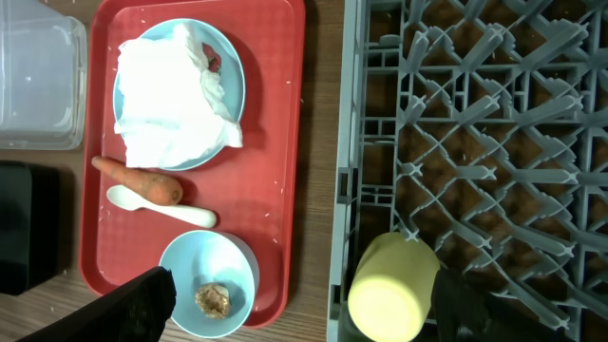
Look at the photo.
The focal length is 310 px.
> For the carrot to come late in a sideways sweep across the picture, which side should the sweep start on, left or right?
right
> To move the white napkin at pixel (176, 123) toward the middle of the image, do I slide it right or left?
right
